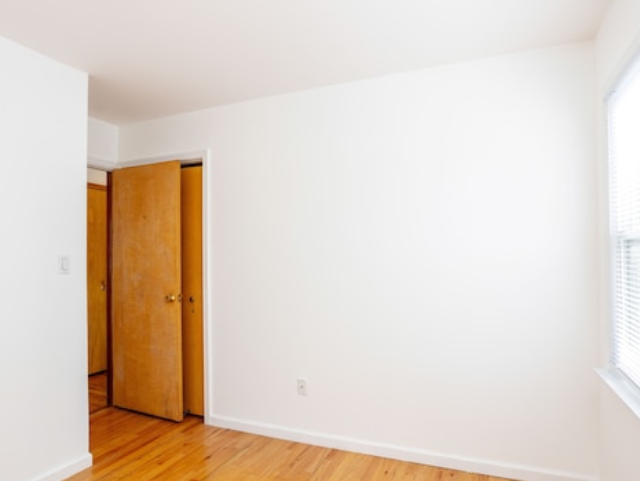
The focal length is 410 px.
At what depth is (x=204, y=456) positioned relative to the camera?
2662 mm

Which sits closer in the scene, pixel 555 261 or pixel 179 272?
pixel 555 261

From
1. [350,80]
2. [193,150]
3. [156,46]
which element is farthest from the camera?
[193,150]

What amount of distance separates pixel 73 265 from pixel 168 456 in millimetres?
1395

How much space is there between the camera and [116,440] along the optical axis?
114 inches

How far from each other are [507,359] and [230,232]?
210 cm

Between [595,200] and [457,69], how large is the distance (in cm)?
109

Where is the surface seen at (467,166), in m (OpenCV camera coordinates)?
(0.89, -0.45, 2.54)

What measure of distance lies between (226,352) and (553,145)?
2619 millimetres

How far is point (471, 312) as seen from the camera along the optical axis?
8.20 feet

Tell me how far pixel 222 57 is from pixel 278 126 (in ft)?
2.29

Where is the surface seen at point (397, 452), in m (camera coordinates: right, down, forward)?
(0.49, 1.37, 2.62)

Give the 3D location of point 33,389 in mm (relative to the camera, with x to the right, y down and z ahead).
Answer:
(-1628, 845, 2249)

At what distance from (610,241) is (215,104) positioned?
2.73m

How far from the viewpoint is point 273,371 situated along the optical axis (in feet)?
9.92

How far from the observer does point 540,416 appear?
235 cm

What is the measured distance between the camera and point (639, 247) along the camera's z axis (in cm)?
175

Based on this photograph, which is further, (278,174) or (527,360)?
(278,174)

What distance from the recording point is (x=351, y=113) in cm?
283

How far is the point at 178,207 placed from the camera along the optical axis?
128 inches

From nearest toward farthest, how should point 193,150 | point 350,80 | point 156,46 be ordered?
point 156,46, point 350,80, point 193,150

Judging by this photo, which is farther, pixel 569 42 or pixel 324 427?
pixel 324 427

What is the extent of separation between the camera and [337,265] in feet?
9.34
